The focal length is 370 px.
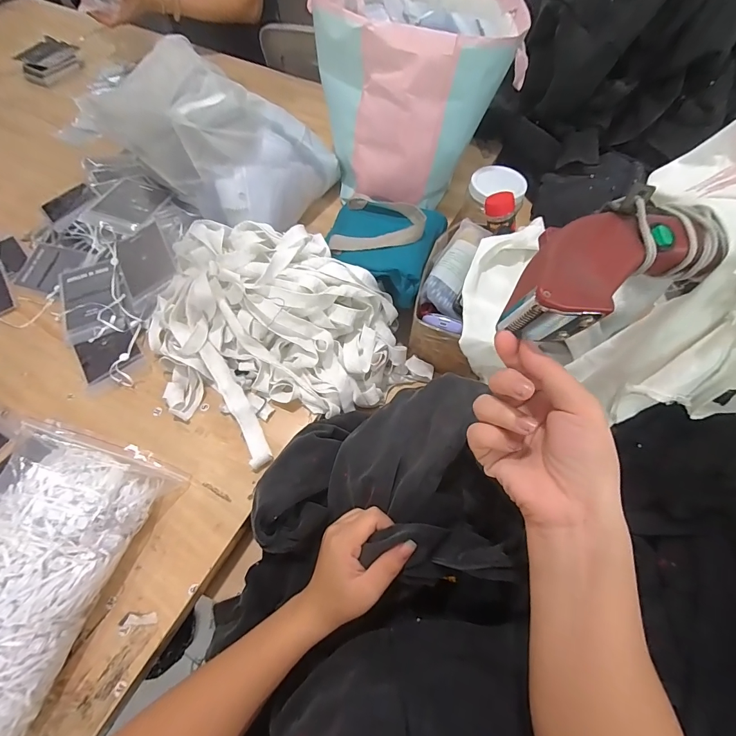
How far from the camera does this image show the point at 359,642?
34.0 cm

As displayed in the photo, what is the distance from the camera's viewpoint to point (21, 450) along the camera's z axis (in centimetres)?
42.6

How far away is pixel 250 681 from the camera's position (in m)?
0.316

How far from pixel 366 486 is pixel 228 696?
0.682ft

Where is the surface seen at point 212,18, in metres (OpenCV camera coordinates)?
(-0.397, -0.892, 0.941)

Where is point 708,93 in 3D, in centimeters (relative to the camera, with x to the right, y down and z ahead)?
(62.9, -50.7, 68.0)

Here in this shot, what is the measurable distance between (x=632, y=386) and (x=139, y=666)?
53.7cm

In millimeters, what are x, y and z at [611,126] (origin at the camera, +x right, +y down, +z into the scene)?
(471, -467, 712)

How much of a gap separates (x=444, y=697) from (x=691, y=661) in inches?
10.83

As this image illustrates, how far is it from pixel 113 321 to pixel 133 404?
5.44 inches

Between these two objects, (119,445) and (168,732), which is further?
(119,445)

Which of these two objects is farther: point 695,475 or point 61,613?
point 695,475

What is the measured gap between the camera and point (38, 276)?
596mm

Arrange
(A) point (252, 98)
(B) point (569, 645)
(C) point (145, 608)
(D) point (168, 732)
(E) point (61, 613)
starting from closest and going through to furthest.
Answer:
(B) point (569, 645) < (D) point (168, 732) < (E) point (61, 613) < (C) point (145, 608) < (A) point (252, 98)

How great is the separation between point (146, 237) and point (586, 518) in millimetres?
659

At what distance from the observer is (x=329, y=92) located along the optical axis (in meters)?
0.599

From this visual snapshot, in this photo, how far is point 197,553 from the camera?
15.94 inches

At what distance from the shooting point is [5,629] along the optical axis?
0.315m

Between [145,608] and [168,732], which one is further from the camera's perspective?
[145,608]

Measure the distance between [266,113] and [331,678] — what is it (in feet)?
2.423

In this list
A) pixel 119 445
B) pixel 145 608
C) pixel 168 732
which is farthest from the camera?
pixel 119 445

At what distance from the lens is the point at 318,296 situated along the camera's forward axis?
46.0 centimetres

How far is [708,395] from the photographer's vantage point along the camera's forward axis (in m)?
0.331
